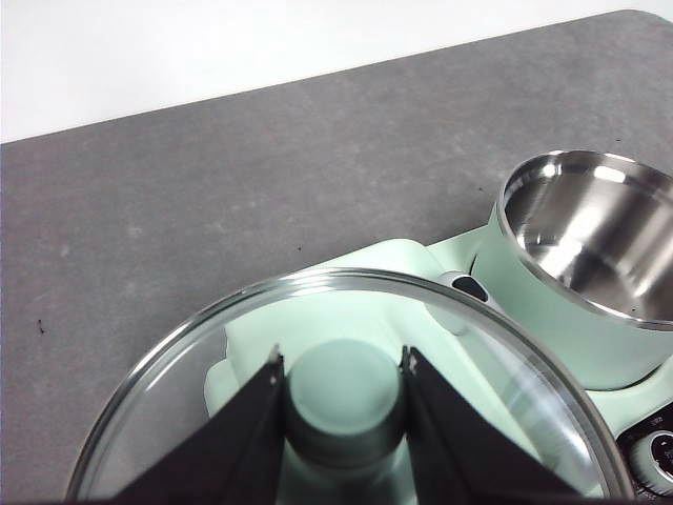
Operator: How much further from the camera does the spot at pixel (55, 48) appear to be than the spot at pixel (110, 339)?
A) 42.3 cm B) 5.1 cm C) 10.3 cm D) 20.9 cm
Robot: C
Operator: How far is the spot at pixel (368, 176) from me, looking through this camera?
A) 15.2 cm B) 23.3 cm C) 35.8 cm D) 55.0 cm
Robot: D
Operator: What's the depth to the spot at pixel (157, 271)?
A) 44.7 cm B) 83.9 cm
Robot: A
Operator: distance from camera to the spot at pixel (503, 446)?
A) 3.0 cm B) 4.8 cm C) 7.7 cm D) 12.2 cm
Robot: C
